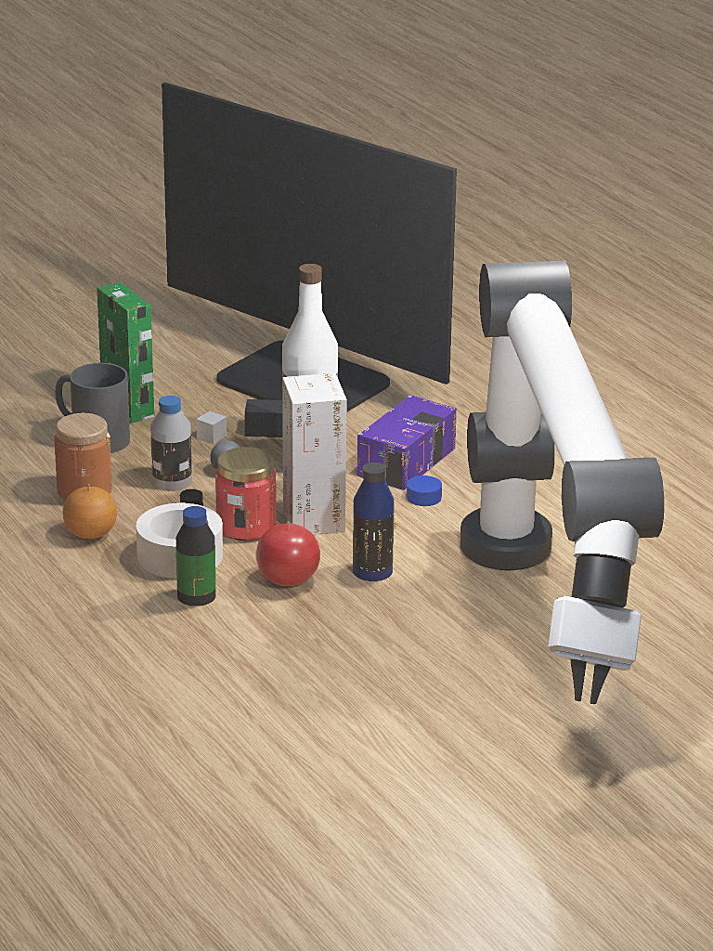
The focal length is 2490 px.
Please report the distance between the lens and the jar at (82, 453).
3.33 meters
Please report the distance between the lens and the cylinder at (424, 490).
3.37 meters
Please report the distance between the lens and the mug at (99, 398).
3.45 meters
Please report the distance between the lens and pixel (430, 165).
3.38 meters
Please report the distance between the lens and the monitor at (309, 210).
3.55 meters
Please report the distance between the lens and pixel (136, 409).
3.57 meters
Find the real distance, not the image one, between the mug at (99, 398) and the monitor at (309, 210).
0.41 meters
